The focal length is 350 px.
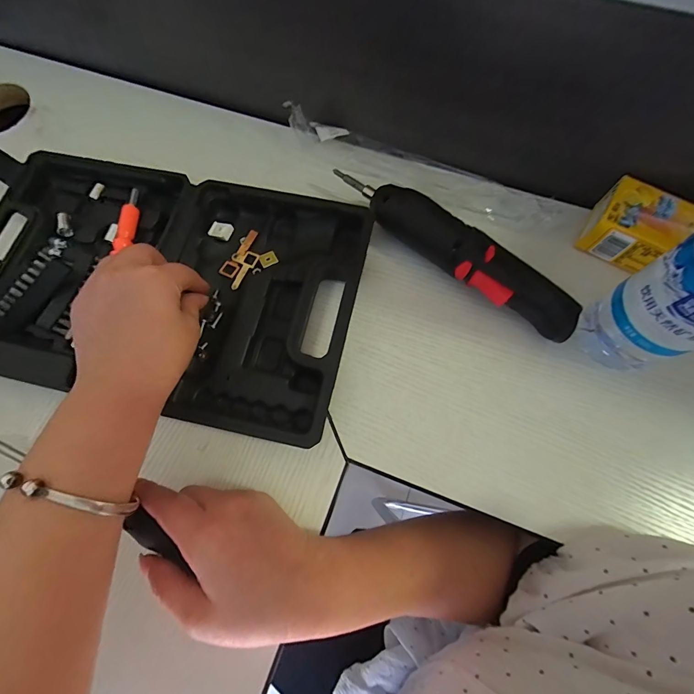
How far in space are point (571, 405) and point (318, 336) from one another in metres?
0.213

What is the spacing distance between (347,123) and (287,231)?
15.2 centimetres

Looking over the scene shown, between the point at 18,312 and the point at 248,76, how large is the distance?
11.94 inches

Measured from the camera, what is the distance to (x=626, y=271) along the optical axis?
30.9 cm

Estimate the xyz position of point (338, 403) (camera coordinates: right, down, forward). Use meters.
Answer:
(-0.007, 0.046, 0.283)

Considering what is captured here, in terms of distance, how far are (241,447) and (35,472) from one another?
0.127 meters

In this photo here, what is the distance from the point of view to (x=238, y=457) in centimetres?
27.2

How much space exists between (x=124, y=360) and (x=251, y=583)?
14.1cm

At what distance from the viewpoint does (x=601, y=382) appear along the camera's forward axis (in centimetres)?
28.2

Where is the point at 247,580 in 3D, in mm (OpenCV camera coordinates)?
(-54, 127, 189)

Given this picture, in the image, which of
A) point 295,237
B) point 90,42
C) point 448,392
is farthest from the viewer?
point 90,42

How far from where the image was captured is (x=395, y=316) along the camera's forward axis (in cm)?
30.6

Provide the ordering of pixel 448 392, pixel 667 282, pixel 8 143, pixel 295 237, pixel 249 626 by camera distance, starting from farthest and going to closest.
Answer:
pixel 8 143 > pixel 295 237 > pixel 448 392 > pixel 667 282 > pixel 249 626

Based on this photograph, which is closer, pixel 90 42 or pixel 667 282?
pixel 667 282

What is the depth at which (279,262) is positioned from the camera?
0.316 m

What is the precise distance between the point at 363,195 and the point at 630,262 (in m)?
0.239

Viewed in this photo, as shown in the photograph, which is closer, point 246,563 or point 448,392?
point 246,563

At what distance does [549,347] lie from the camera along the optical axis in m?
0.290

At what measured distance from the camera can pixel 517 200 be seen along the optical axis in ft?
1.048

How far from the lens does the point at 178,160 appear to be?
1.244 ft

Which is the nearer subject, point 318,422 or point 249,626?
point 249,626

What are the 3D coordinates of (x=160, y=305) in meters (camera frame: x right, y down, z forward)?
(-0.112, -0.025, 0.209)

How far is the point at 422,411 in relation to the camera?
280 millimetres
